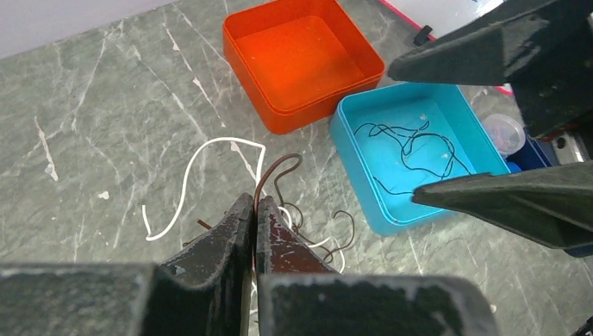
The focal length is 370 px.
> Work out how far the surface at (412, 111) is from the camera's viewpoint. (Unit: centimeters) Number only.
57.5
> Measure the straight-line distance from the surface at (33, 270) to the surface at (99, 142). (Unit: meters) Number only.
0.511
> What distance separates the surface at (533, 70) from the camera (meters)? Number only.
0.205
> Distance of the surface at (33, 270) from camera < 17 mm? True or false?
False.
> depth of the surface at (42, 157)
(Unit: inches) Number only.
18.2
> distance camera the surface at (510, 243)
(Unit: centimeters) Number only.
51.4
